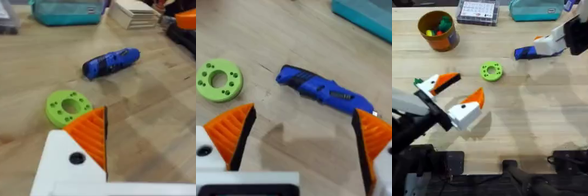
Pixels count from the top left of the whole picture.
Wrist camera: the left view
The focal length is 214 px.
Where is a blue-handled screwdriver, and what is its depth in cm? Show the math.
Pixel: (111, 62)
Edge pixels: (107, 52), (114, 72)
Apparent size = √((114 − 107)² + (72 − 52)²) = 21 px
Physical size ≈ 5.2 cm
Distance = focal length × physical size / apparent size = 214 × 5.2 / 21 = 53.0 cm
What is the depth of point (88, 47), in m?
0.595
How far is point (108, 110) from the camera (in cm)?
46.0
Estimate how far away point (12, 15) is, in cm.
50.2
